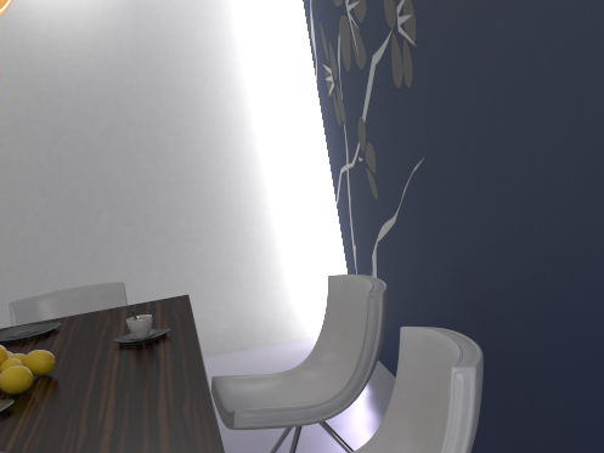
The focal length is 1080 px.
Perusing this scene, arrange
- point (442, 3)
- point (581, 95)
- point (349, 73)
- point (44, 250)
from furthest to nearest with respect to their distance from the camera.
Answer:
point (44, 250) → point (349, 73) → point (442, 3) → point (581, 95)

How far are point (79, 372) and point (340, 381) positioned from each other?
0.95 meters

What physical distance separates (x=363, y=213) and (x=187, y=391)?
296 cm

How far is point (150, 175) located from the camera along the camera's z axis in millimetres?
6514

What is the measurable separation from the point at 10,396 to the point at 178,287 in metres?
3.66

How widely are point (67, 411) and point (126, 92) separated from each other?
13.1 ft

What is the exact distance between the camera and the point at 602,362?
8.94 ft

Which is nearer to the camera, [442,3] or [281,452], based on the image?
[442,3]

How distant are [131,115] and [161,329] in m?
3.22

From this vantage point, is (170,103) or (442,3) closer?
(442,3)

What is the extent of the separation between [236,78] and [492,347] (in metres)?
3.32

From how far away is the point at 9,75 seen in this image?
6.34 m

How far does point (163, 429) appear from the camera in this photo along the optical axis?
7.84 ft

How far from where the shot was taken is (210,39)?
6.49m

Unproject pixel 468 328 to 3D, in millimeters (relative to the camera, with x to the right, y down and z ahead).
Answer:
(595, 363, 3925)

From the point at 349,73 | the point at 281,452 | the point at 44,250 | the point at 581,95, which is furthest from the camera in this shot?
the point at 44,250

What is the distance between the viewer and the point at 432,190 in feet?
13.4

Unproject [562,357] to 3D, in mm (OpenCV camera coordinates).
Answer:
(709, 355, 3006)

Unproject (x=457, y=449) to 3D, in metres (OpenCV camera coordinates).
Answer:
(0.35, 0.50, 2.46)

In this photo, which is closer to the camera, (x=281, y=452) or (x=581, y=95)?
(x=581, y=95)

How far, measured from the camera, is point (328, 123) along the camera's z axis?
20.1 feet

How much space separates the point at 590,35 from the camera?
7.90 ft

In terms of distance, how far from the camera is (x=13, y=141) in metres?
6.38
